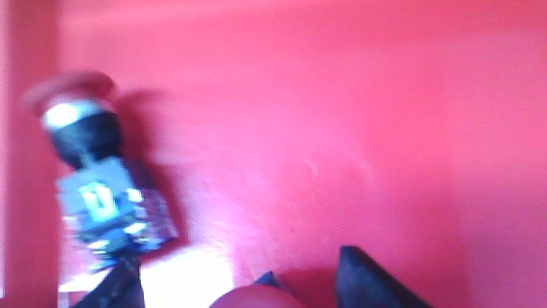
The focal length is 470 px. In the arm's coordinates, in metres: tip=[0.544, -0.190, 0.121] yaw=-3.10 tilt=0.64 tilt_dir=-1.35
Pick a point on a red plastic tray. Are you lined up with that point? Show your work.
Red plastic tray: at (315, 83)
Going straight down, the gripper lands at: (255, 289)
Offset right in the picture ≈ 0.024 m
Offset up in the picture ≈ 0.091 m
Picture right, in the arm's axes = (cos(yaw), sin(yaw)) = (cos(-3.10), sin(-3.10)) = (-0.999, -0.042)
Picture up, in the arm's axes = (-sin(yaw), cos(yaw)) = (0.042, -0.999)
Move = offset right * picture right + offset up * picture up = 0.024 * (-0.999, -0.042) + 0.091 * (0.042, -0.999) = (-0.020, -0.092) m
Goal = tip + move = (0.544, -0.190) + (-0.020, -0.092) = (0.524, -0.282) m
Length of the move = sqrt((-0.020)^2 + (-0.092)^2) = 0.094 m
Lined up (within 0.02 m)? 0.094 >= 0.02, so no
